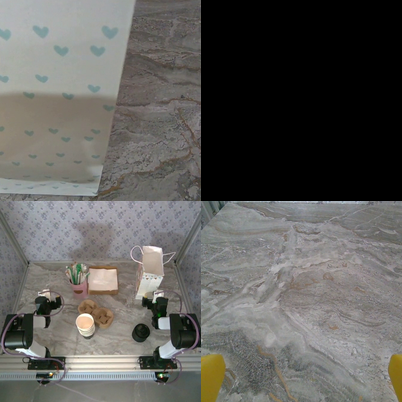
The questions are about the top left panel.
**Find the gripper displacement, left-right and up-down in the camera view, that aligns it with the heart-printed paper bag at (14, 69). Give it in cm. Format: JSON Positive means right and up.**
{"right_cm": -2.1, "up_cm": 5.2}

